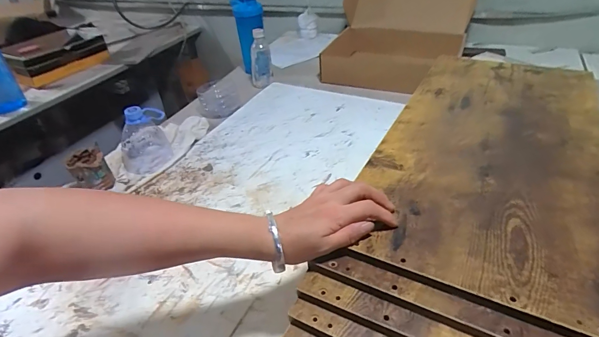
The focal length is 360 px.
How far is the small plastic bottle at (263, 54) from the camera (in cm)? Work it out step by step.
Edge pixels: (261, 28), (262, 88)
Actual size ≈ 16.9 cm
Size in pixels = √((262 − 261)² + (88 − 28)²) = 60 px
Depth = focal length × actual size / size in pixels = 360 × 16.9 / 60 = 101.4 cm
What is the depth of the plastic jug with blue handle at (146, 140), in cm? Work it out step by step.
Edge pixels: (146, 107), (146, 174)
Actual size ≈ 14.0 cm
Size in pixels = 174 − 107 = 67 px
Depth = focal length × actual size / size in pixels = 360 × 14.0 / 67 = 75.2 cm
